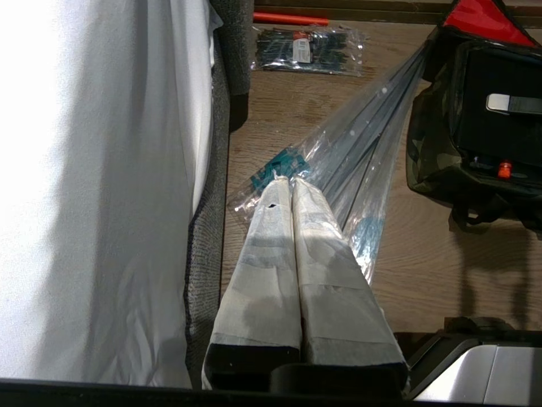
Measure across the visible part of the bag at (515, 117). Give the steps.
Actual size ≈ 26.6 cm
Opposite edges: (507, 212), (521, 47)
Size in the image = √((521 − 507)² + (212 − 47)²) = 166 px
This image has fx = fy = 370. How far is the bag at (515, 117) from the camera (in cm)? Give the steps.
Distance = focal length × actual size ÷ size in the image = 370 × 26.6 ÷ 166 = 59.3 cm
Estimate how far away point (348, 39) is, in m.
0.74
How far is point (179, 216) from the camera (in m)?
0.29
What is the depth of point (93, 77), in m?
0.15
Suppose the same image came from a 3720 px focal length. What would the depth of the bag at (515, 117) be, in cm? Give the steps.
Distance = focal length × actual size ÷ size in the image = 3720 × 26.6 ÷ 166 = 596.1 cm
